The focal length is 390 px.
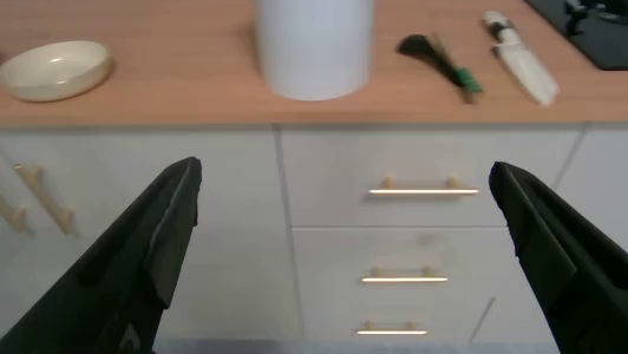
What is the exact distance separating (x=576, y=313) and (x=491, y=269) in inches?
22.30

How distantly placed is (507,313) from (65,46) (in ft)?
2.631

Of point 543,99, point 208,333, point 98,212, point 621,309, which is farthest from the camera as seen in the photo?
point 208,333

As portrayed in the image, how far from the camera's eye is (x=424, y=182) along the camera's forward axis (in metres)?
0.467

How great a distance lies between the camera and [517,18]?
0.537 meters

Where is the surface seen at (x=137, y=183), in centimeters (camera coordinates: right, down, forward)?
(-22.4, 0.9, 49.3)

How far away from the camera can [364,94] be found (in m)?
0.409

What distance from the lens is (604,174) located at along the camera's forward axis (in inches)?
17.62

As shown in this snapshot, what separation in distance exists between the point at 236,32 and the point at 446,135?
0.319 metres

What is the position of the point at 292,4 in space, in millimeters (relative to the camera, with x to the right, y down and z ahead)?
(-19, -152, 340)

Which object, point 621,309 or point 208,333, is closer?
point 621,309

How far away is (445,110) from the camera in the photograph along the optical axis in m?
0.393

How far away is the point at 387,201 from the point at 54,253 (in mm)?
537

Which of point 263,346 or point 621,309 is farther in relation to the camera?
point 263,346

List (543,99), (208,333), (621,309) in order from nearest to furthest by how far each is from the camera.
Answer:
(621,309), (543,99), (208,333)

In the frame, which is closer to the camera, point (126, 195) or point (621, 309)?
point (621, 309)

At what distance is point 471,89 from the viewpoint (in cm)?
39.5

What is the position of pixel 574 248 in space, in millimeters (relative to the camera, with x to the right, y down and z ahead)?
(57, 16, 83)

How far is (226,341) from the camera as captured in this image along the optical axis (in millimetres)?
864

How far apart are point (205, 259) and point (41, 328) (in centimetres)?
56.4

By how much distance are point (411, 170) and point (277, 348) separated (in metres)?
0.587

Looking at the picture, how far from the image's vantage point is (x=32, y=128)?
1.425 feet

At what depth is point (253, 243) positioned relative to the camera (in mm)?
566
